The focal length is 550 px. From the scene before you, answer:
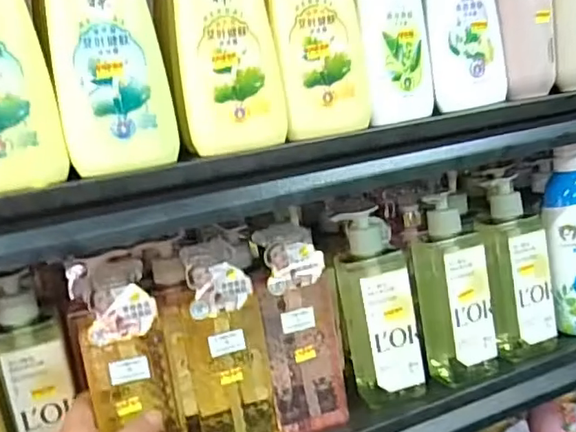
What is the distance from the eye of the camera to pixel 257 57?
48.8 centimetres

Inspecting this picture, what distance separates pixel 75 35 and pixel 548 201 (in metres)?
0.561

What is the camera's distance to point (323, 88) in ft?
1.691

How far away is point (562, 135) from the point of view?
22.46 inches

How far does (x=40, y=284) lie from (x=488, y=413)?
0.530 meters

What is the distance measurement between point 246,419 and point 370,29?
0.408m

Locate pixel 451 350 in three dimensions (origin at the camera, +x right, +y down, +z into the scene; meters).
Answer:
(0.184, 0.151, 0.613)

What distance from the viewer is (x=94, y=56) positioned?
0.440m

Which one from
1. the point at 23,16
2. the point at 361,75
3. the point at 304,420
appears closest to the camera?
the point at 23,16

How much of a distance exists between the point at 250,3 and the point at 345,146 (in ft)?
0.491

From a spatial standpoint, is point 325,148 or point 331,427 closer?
point 325,148

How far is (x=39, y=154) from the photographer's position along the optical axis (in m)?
0.442

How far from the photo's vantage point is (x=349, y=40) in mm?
514

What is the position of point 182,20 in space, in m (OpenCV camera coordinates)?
(-0.090, -0.166, 0.469)

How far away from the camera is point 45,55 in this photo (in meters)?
0.437

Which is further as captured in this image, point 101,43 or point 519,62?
point 519,62

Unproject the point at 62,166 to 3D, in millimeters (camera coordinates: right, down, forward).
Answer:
(-184, -41, 454)

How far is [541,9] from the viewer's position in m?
0.591

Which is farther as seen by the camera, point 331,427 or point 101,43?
point 331,427

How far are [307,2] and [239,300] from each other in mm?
284

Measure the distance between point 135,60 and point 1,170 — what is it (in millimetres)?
136

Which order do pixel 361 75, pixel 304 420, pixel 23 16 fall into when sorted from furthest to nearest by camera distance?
pixel 304 420, pixel 361 75, pixel 23 16

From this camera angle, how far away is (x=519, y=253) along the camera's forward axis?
2.079ft
